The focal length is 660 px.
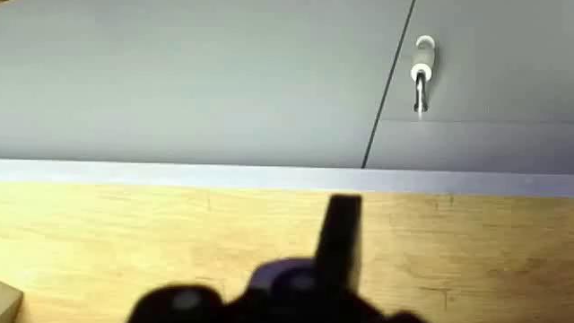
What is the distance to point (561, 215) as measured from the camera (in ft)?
1.113

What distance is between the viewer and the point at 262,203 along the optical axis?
37.8 cm

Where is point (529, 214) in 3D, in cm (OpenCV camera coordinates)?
(13.2, 2.9, 34.3)

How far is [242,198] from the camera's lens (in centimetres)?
37.9

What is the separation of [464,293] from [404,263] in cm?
4.0

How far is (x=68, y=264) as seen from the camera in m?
0.426

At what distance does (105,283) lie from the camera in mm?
427

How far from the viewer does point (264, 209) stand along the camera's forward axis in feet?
1.245

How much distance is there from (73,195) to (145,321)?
31.1 centimetres

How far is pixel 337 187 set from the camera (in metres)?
0.366

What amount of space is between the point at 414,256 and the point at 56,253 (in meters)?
0.215

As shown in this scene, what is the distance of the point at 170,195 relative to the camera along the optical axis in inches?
15.33

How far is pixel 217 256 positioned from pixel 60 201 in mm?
95

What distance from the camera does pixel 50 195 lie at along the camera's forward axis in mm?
408

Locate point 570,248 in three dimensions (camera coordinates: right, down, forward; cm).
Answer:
(15.7, 4.9, 34.6)

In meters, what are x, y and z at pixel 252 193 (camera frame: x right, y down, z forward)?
(-0.018, 0.018, 0.377)

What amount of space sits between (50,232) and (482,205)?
0.254m

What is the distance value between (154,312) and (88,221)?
31.2 centimetres
